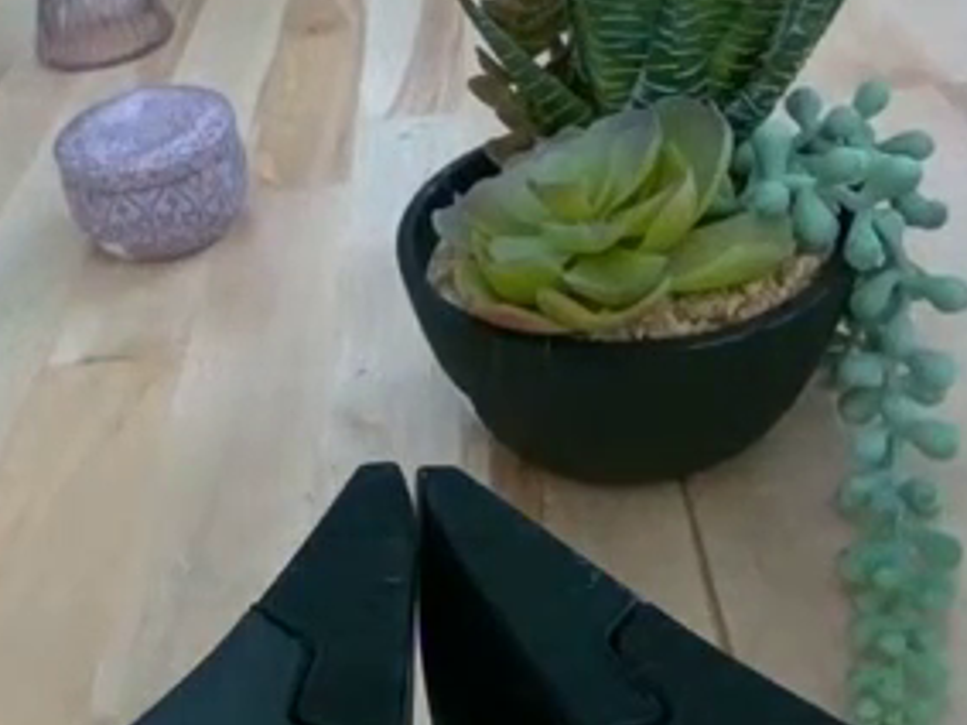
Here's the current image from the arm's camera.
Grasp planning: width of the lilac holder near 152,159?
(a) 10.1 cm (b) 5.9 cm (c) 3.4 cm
b
